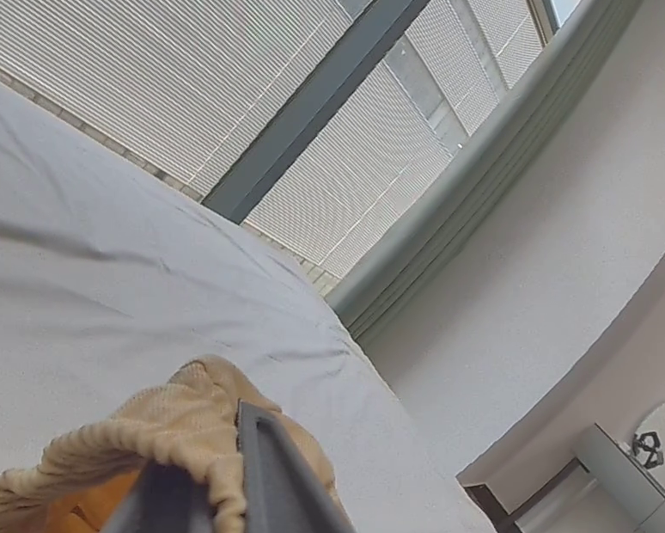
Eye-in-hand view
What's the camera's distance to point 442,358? ~213 cm
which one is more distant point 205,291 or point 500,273 Point 500,273
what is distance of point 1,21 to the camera ~80 cm
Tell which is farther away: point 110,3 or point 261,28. Point 261,28
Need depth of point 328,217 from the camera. ~181 cm
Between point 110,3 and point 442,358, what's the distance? ~196 cm
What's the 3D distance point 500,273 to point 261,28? ~153 cm
